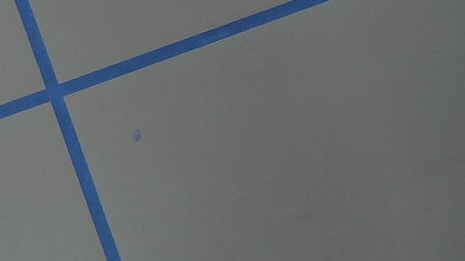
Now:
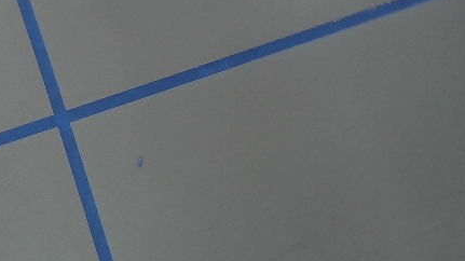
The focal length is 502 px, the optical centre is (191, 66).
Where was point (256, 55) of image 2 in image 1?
[255, 23]
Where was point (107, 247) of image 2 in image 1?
[105, 223]
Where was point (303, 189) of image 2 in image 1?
[306, 159]
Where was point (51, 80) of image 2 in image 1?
[42, 52]
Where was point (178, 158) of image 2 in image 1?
[177, 130]
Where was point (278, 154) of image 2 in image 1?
[280, 125]
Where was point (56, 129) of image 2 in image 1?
[49, 104]
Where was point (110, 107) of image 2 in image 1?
[105, 79]
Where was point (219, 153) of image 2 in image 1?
[219, 125]
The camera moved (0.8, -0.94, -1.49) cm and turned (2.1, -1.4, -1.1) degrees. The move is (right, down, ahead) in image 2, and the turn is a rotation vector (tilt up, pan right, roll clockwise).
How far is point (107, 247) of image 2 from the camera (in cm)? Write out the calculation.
Same point in image 1: (105, 223)
Lens distortion: small
With the camera's turn undone = (105, 223) rotated by (-2.1, 1.4, 1.1) degrees = (113, 241)
Shift in x = 113 - 107 = 6 px, too small to triangulate
Estimated depth ~ 39.9 cm
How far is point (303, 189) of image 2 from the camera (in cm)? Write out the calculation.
Same point in image 1: (306, 159)
Lens distortion: small
With the camera's turn undone = (306, 159) rotated by (-2.1, 1.4, 1.1) degrees = (318, 181)
Shift in x = 318 - 303 = 15 px
Pixels from centre = 318 - 191 = 127 px
Depth = (focal length * move right - pixels from centre * move ahead) / shift = (502 * 0.8 - 127 * (-1.49)) / 15 = (401.6 - (-189.23)) / 15 = 590.83 / 15 = 39.4 cm
